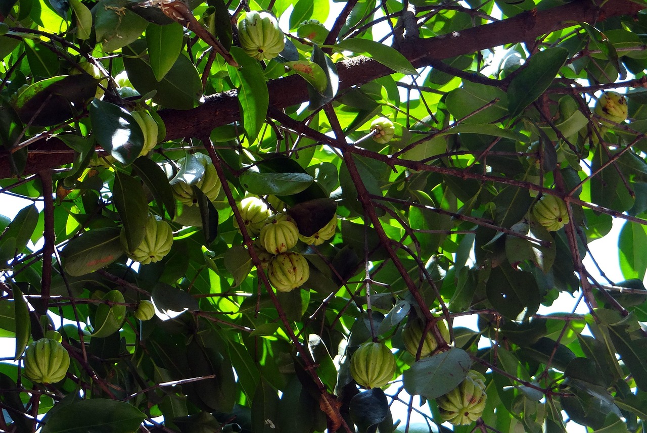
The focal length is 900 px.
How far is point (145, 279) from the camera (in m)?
1.03
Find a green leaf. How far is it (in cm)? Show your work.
Pixel: (250, 92)
Opposite edges: (241, 48), (256, 139)
Size in pixels = sqrt((256 - 241)**2 + (139 - 48)**2) = 92 px
Real size ~ 8.7 cm
Distance = focal length * real size / size in pixels = 900 * 8.7 / 92 = 85.1 cm
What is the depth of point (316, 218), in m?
0.89
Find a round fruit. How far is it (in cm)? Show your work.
Pixel: (464, 400)
Opposite edges: (447, 420), (484, 378)
Size in pixels = sqrt((484 - 447)**2 + (420 - 378)**2) = 56 px
Real size ~ 5.5 cm
Distance = focal length * real size / size in pixels = 900 * 5.5 / 56 = 88.4 cm
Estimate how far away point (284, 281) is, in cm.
91.9
